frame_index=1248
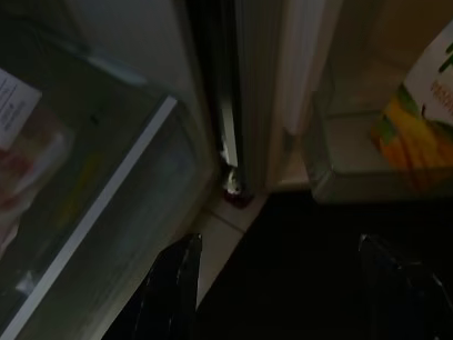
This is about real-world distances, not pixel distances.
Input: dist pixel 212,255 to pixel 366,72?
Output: 16.1 inches
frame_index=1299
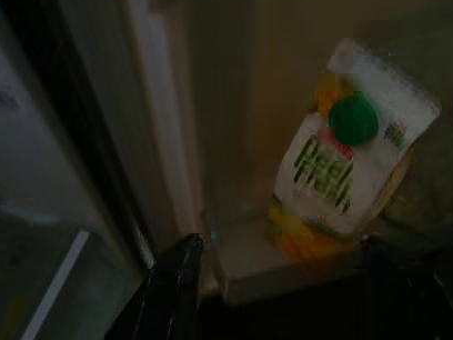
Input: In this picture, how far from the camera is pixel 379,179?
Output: 8.5 inches
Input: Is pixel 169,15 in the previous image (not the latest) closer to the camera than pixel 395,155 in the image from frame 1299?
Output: no
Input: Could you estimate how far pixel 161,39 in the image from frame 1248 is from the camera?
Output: 13.4 inches
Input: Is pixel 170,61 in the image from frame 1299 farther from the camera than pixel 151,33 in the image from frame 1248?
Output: no
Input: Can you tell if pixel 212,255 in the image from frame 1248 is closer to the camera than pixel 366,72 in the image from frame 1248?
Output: no
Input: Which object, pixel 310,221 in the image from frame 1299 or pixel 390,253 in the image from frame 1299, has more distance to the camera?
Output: pixel 310,221 in the image from frame 1299
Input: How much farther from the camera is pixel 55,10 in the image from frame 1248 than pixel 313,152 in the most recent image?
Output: 6.6 inches
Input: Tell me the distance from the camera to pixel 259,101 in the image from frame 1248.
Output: 14.2 inches
